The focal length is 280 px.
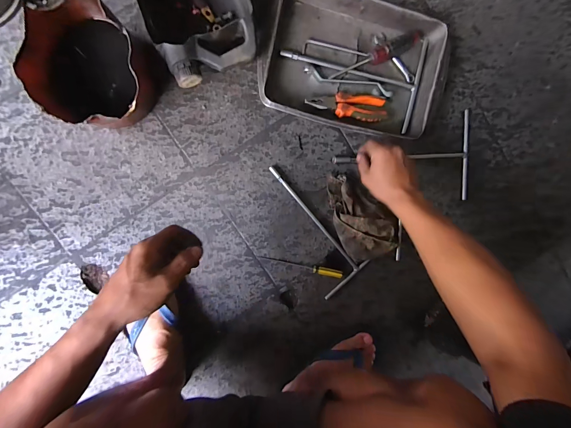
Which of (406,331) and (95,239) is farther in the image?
(406,331)

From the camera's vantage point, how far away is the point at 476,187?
2.050ft

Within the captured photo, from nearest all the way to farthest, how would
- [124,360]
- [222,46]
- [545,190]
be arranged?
[222,46] < [124,360] < [545,190]

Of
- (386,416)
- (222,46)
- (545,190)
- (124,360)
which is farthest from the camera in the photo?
(545,190)

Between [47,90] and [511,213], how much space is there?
90.6 centimetres

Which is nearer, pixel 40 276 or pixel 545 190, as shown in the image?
pixel 40 276

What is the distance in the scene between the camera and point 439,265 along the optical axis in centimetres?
36.2

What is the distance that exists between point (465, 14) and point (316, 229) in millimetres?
549

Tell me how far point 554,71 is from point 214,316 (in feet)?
3.015

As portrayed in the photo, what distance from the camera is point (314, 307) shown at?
24.39 inches

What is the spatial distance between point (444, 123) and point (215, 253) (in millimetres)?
566

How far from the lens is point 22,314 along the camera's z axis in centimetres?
55.0

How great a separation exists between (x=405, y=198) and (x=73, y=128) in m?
0.605

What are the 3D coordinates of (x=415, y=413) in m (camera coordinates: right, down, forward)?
(0.124, 0.190, 0.269)

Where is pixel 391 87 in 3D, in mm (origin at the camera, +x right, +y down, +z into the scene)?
(223, -267, 595)

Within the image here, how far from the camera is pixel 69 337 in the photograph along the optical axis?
0.286 meters

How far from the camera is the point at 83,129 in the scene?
534 millimetres

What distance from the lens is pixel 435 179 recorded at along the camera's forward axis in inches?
24.56

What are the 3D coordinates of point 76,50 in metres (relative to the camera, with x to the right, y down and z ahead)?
(-0.335, -0.263, 0.453)

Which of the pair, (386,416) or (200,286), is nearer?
(386,416)

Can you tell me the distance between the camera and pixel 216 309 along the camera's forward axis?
600mm

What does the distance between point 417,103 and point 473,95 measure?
5.61 inches

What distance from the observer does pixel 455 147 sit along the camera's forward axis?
61.9cm
